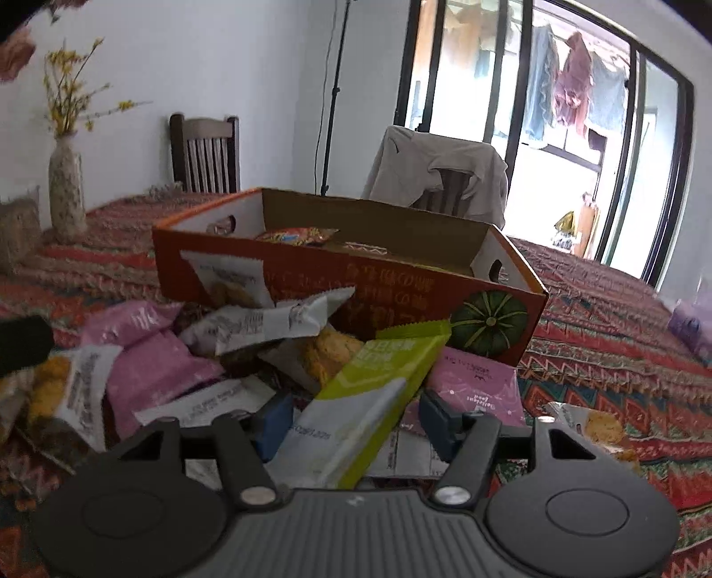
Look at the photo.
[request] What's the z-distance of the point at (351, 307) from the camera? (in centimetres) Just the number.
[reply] 23.7
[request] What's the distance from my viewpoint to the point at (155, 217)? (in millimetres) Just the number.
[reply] 507
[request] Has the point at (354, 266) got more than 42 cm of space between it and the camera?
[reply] No
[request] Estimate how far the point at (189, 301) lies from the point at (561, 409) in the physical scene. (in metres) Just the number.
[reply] 0.305
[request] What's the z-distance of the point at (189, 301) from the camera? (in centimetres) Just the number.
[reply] 26.7
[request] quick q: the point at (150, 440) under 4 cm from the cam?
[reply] No
